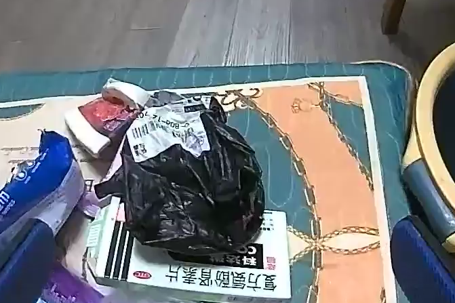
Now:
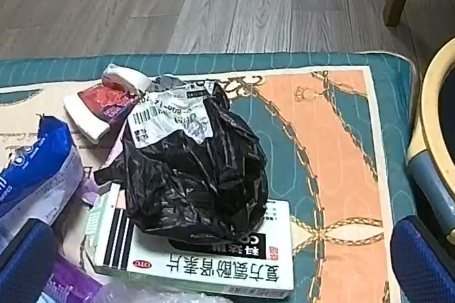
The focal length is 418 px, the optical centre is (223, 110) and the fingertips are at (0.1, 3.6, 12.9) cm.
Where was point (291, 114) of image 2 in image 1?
[288, 125]
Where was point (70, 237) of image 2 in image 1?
[72, 249]
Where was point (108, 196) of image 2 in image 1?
[109, 209]
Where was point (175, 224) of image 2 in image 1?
[174, 235]
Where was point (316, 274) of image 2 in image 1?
[313, 282]
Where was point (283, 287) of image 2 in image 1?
[280, 296]
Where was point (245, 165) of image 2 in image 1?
[241, 178]
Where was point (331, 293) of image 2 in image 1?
[328, 301]
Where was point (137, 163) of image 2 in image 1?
[136, 176]
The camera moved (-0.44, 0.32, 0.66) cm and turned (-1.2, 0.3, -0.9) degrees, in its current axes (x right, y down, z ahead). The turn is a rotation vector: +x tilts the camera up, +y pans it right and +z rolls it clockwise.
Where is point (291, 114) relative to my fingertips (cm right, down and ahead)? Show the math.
Same point in image 1: (288, 125)
Lens distortion: small
With the camera's turn undone = (288, 125) rotated by (1.2, -0.3, 0.9) degrees = (286, 117)
Parallax in x = 286 - 291 = -5 px, too small to triangulate
Depth: about 36.4 cm
Right of the camera = (x - centre x) * depth / focal length = (291 - 223) * 36.4 / 418 = 5.9 cm
Down from the camera = (y - centre y) * depth / focal length = (114 - 110) * 36.4 / 418 = 0.3 cm
Offset = (right, down, depth) - fingertips = (5.9, 0.3, 36.4) - (0.1, 3.6, 12.9) = (5.8, -3.3, 23.5) cm
Would closing now pinch that exact spot? no
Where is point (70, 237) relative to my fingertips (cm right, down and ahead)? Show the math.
Same point in image 1: (72, 249)
Lens distortion: too large to triangulate
Depth: about 31.7 cm
Right of the camera: about -12.7 cm
Down from the camera: about 10.5 cm
Offset = (right, down, depth) - fingertips = (-12.7, 10.5, 31.7) - (0.1, 3.6, 12.9) = (-12.8, 6.9, 18.8) cm
Would closing now pinch that exact spot? no
